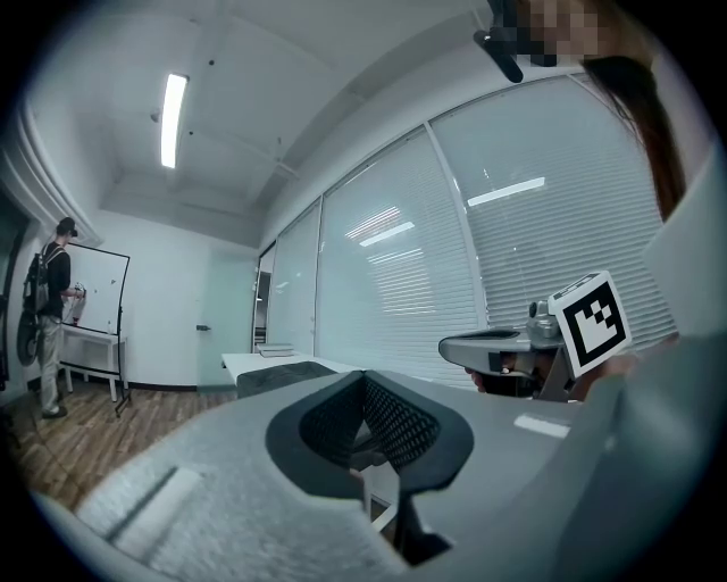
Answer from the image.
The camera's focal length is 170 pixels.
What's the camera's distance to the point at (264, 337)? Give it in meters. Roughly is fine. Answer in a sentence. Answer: The point at (264, 337) sits about 2.7 m away.
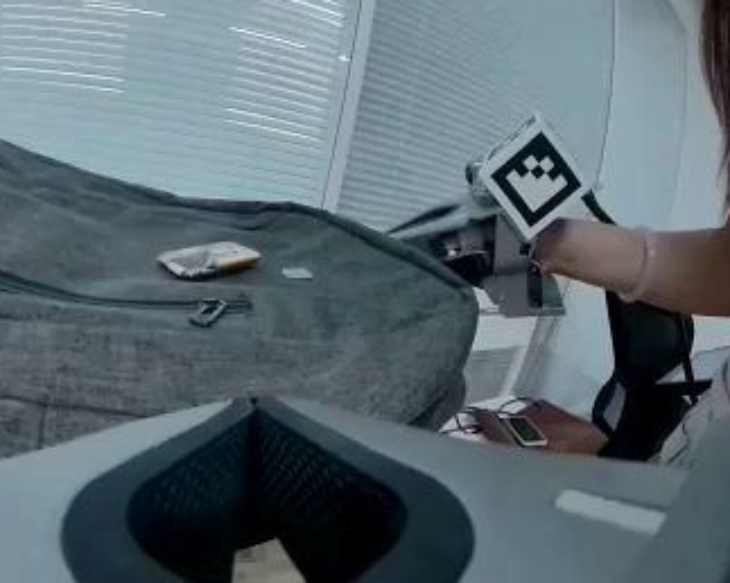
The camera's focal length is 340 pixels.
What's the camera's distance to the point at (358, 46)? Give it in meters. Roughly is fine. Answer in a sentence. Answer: The point at (358, 46) sits about 0.6 m away.
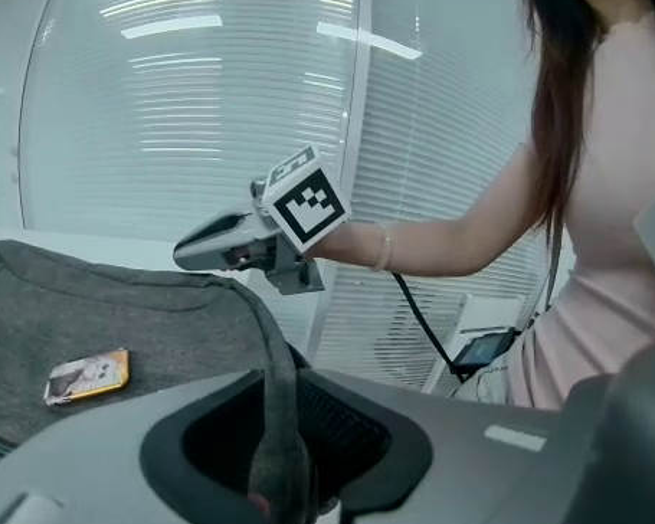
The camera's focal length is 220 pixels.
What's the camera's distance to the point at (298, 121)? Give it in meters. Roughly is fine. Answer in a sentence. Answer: The point at (298, 121) sits about 0.5 m away.
